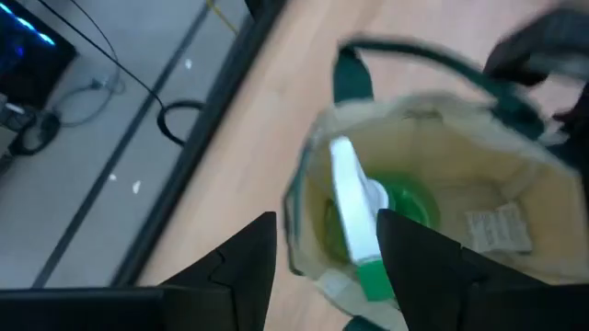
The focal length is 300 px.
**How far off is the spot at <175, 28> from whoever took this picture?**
That's 1.8 meters.

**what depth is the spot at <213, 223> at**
Roughly 0.3 meters from the viewpoint.

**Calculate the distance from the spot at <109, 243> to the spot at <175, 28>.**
Just about 1.3 meters.

